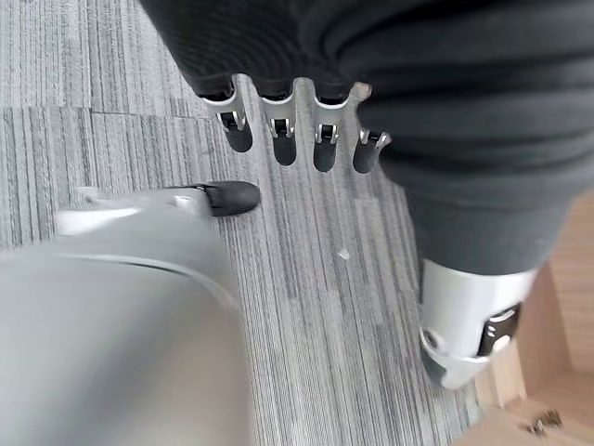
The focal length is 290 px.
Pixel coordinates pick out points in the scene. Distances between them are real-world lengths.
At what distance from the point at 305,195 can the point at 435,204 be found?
632 mm

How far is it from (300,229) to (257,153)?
197 millimetres

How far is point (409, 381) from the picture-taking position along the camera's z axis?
0.716 m

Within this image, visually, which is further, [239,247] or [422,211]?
[239,247]

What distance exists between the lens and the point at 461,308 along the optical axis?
2.71 inches

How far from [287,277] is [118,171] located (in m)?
0.387

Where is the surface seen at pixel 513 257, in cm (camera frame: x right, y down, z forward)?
(4.2, 0.4, 5.8)

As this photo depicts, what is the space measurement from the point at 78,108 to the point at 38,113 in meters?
0.063

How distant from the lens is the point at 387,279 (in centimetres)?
73.9

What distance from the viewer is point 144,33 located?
0.601m

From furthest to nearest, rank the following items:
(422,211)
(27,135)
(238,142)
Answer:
(27,135) > (238,142) > (422,211)

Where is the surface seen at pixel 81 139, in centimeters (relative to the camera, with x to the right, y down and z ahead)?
(-40.7, -18.2, 53.2)

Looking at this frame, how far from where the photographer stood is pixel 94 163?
0.534 metres

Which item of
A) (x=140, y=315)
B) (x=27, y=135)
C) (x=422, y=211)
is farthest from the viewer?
(x=27, y=135)

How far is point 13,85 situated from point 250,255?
515 mm

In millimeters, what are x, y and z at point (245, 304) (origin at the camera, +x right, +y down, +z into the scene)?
(-120, 134, 595)

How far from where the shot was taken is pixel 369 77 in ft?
0.192

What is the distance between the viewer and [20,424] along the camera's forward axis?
0.245ft

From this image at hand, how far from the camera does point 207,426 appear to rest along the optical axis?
11.9 centimetres

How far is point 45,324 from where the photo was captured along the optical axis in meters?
0.096

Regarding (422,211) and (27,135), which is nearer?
(422,211)

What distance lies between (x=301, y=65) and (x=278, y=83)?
0.113 feet

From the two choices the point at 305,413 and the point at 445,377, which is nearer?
the point at 445,377
